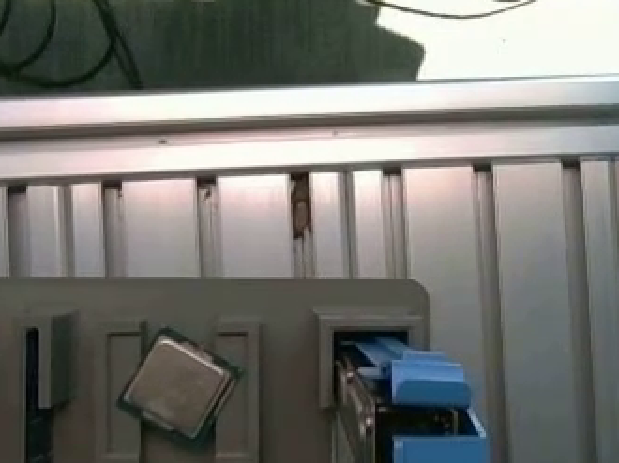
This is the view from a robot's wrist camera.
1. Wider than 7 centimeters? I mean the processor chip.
No
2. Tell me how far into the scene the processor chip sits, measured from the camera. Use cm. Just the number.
29.5
